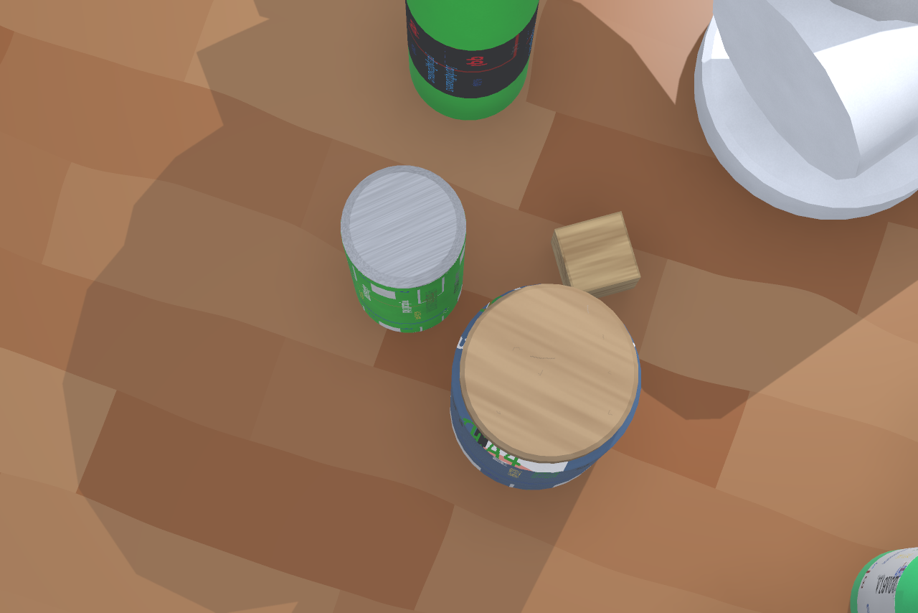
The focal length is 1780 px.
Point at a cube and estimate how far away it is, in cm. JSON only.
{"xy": [596, 255], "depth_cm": 84.8}
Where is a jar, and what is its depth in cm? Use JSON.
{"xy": [543, 385], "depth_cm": 72.6}
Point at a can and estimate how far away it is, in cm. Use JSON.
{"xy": [405, 247], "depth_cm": 74.6}
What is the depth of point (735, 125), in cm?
85.8
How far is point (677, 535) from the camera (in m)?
0.86
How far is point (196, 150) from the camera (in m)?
0.89
